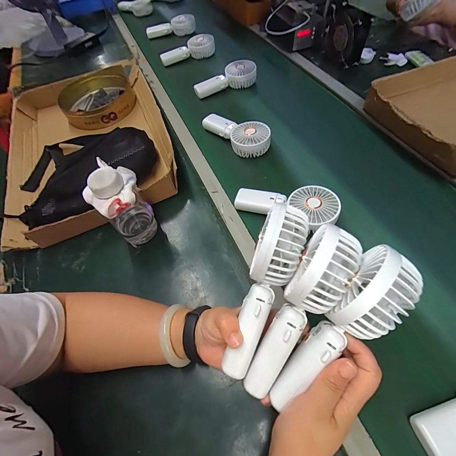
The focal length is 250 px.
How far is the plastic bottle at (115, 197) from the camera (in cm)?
40.5
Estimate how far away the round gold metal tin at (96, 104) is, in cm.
67.0
